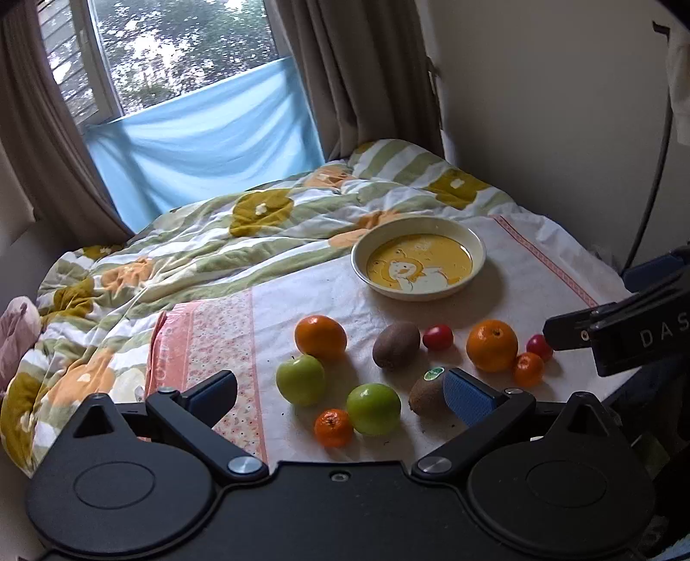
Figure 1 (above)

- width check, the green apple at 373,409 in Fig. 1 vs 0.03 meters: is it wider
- yes
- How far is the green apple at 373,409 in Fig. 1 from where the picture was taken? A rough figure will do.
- That's 0.28 meters.
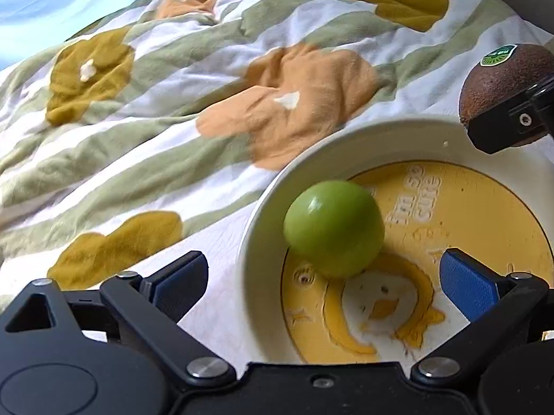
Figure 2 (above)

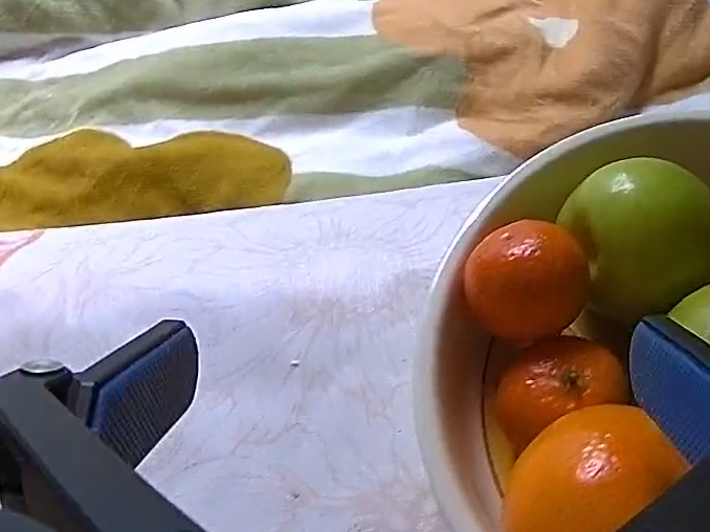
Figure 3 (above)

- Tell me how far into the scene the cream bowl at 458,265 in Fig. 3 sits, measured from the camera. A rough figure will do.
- Roughly 0.24 meters from the viewpoint.
